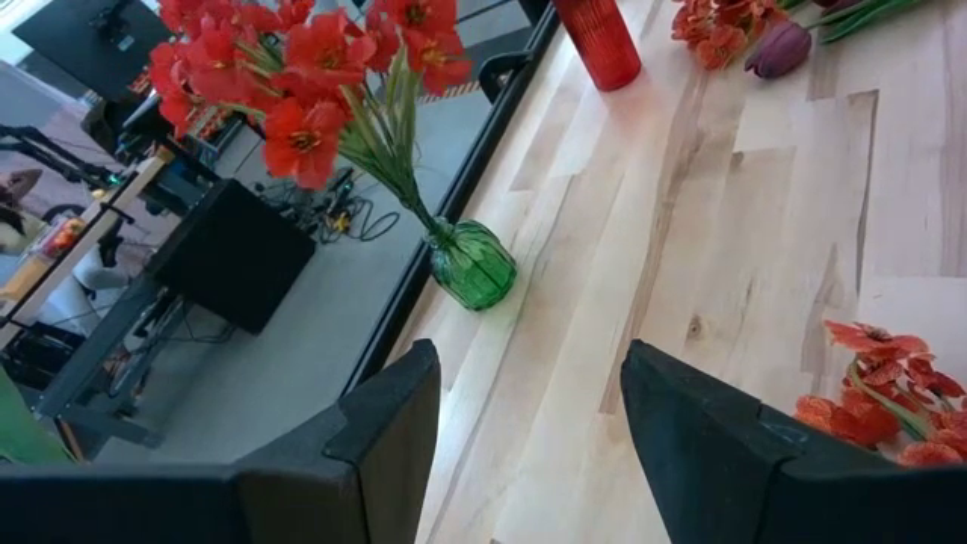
To push the bloom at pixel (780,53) off the nearer of the photo's left and right edges, which side of it do I poke, left or right? left
Quick one: tapping the red flower at pixel (304,129) to move it farther from the orange flower at pixel (719,47). right or left side, as seen in the image? right
If the bloom were put where the red flower at pixel (304,129) is and the red flower at pixel (304,129) where the bloom is, would the red flower at pixel (304,129) be moving away from the camera? yes
If a scanner moves across this frame right to left, which of the red flower at pixel (304,129) or the bloom gets scanned earlier? the bloom
Horizontally speaking, is the orange flower at pixel (719,47) between the green vase at pixel (475,269) and the right edge of the image? yes
